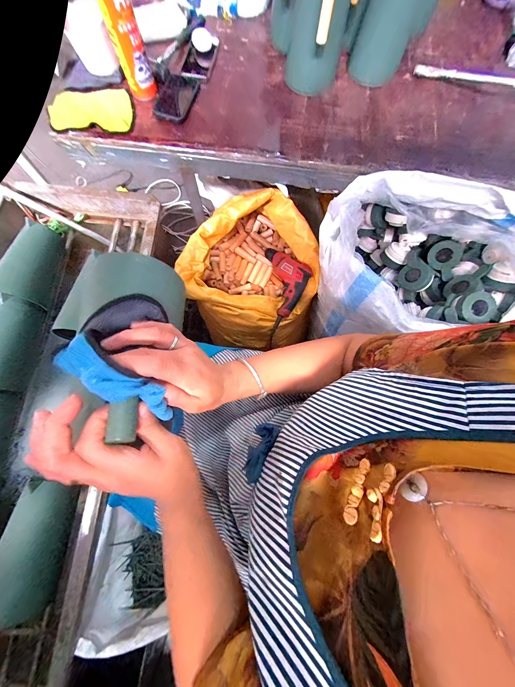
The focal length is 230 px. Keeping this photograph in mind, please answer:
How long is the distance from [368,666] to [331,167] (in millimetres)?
766

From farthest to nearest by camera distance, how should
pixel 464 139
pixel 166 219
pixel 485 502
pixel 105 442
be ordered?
pixel 166 219 > pixel 464 139 > pixel 105 442 > pixel 485 502

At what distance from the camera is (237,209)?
0.738 meters

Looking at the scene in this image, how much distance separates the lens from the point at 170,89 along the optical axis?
0.602m

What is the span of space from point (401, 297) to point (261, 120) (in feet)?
1.940

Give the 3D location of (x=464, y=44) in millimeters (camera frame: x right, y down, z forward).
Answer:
(708, -1025, 802)

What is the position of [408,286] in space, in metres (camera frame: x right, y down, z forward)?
(0.398, -0.151, 0.618)

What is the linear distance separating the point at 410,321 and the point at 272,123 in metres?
0.621

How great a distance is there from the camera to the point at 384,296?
1.647 ft

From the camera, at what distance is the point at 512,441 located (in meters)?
0.153

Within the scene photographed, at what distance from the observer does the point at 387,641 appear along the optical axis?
127 millimetres

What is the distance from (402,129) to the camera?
686 millimetres

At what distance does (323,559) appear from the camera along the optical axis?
0.183 meters

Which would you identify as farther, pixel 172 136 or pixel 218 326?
pixel 218 326

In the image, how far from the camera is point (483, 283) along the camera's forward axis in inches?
21.79

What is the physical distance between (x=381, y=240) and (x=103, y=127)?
80.2cm

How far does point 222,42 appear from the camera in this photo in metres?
0.688

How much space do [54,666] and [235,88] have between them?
1.370 meters

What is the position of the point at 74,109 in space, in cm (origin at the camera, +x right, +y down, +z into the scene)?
(-45.8, -58.5, 58.5)

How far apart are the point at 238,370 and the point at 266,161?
0.549 m

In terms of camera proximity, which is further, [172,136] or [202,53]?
[202,53]

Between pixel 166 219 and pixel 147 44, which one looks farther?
pixel 166 219

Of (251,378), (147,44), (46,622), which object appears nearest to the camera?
(251,378)
